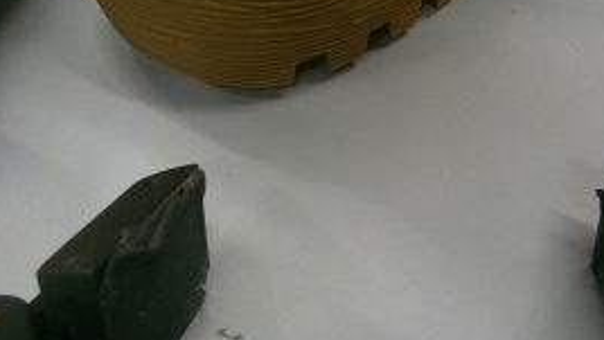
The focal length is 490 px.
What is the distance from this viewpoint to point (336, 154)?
115 mm

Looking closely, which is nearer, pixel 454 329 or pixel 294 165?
pixel 454 329

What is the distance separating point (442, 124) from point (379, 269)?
39mm

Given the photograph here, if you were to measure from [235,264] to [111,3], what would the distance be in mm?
64

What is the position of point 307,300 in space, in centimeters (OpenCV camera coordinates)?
(0.1, 2.6, 9.9)

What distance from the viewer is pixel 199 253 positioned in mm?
87

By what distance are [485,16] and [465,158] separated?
0.047m

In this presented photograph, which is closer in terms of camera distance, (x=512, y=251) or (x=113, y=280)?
(x=113, y=280)

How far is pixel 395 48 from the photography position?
129mm

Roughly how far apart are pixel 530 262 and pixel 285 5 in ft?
0.239

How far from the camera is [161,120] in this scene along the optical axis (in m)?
0.125

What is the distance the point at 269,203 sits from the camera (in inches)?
4.35

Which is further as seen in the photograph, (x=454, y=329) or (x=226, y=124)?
(x=226, y=124)

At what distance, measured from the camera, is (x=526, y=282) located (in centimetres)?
9.6

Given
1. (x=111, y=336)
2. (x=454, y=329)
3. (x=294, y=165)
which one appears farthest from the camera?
(x=294, y=165)

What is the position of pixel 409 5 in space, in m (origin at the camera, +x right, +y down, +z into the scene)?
(0.027, -0.041, 0.118)

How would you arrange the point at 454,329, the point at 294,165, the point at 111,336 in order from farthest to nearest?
the point at 294,165 → the point at 454,329 → the point at 111,336

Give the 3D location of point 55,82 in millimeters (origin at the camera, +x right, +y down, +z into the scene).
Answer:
(-63, -23, 134)

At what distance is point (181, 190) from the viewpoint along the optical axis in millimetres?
82

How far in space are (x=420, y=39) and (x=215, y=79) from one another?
5.5 cm

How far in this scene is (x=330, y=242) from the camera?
4.13 inches

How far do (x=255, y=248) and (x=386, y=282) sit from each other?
2.8 centimetres

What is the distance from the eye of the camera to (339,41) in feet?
0.367
